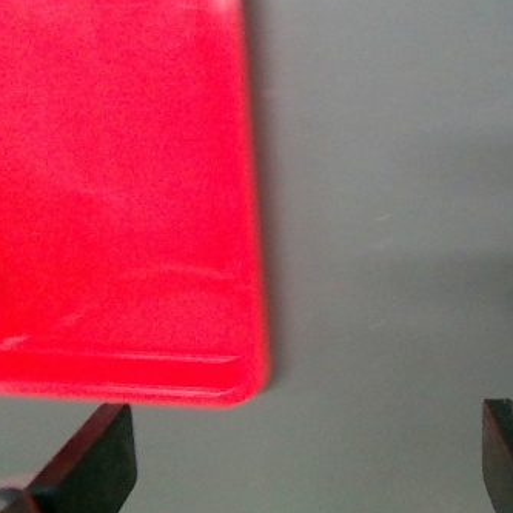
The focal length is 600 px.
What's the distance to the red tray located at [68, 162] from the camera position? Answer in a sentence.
I'd estimate 43 cm.

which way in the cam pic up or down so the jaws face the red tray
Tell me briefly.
Looks like up.

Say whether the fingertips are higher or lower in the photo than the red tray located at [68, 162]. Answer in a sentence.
The fingertips are lower in the photo.

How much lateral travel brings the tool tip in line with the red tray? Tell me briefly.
Probably 19 cm to the left.

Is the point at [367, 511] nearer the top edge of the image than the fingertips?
No.

